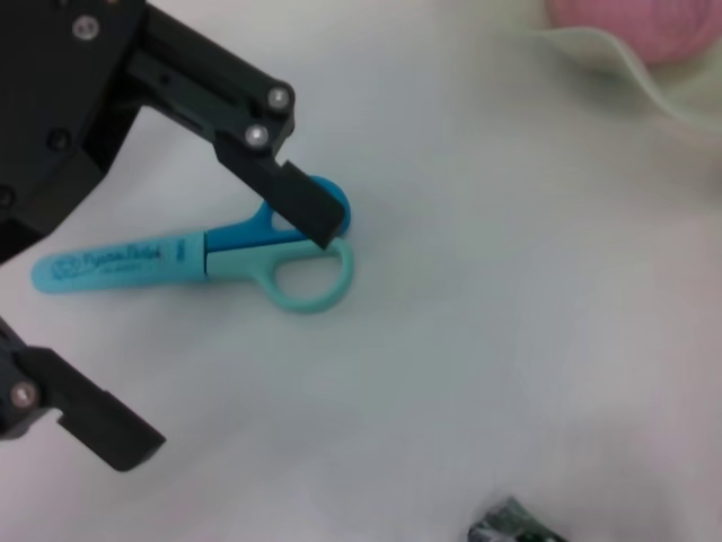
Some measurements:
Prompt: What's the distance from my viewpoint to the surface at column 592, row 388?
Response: 21.9 cm

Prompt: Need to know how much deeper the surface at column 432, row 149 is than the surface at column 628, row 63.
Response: 5.6 cm

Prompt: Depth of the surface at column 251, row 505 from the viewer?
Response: 21.9 cm

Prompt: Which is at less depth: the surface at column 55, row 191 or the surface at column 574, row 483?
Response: the surface at column 55, row 191

